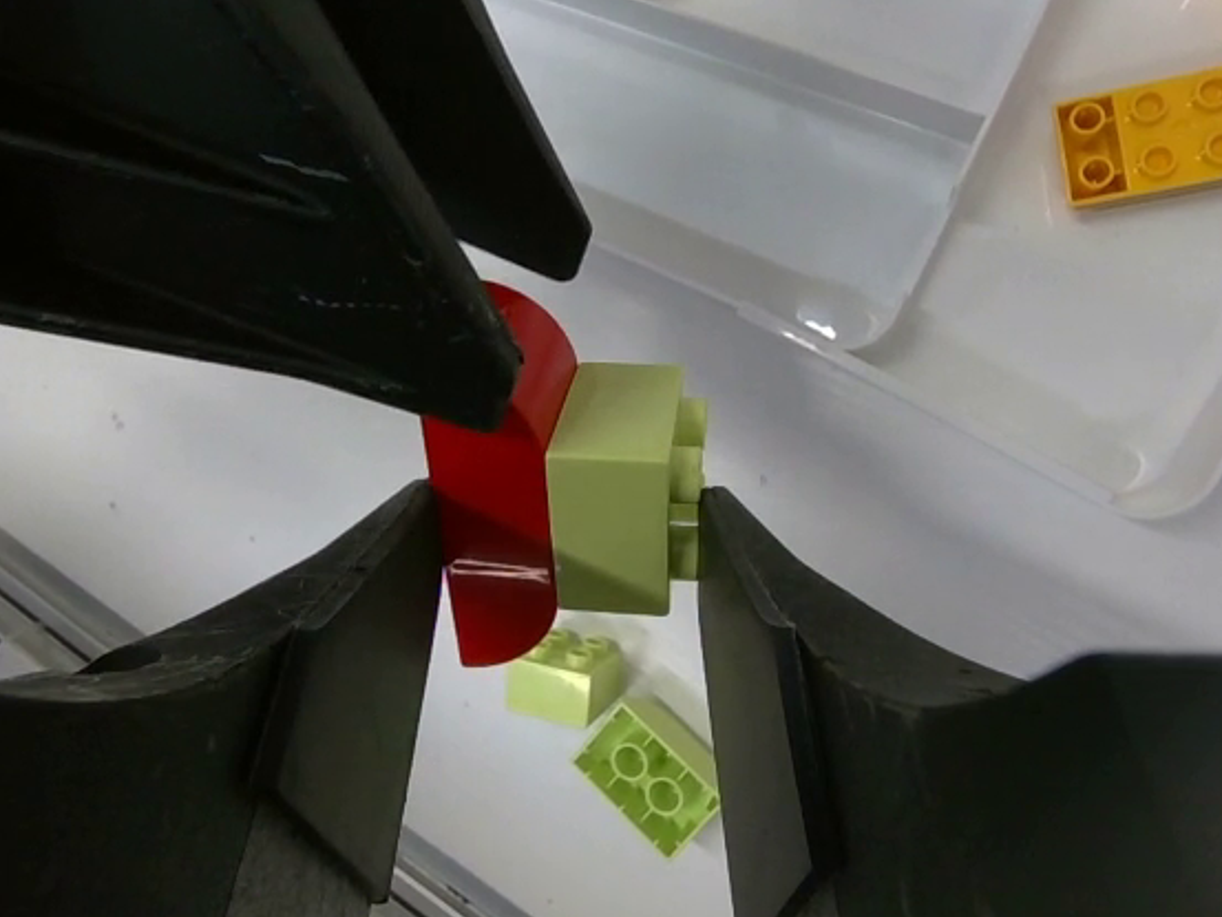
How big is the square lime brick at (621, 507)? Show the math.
Real size ~ 4.2 cm
Edges: (615, 610), (631, 365)
Size in the image = sqrt((631 - 615)**2 + (610 - 365)**2) = 246 px
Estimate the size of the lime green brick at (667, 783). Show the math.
Real size ~ 4.7 cm
Edges: (606, 722), (706, 822)
Size in the image = sqrt((706 - 606)**2 + (822 - 722)**2) = 141 px
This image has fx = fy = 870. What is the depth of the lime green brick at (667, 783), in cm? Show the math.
Depth = focal length * real size / size in the image = 870 * 4.7 / 141 = 29.0 cm
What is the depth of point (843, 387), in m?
0.297
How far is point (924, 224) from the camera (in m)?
0.286
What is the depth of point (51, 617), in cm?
42.4
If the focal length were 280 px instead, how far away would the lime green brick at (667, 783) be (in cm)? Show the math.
Depth = focal length * real size / size in the image = 280 * 4.7 / 141 = 9.3 cm
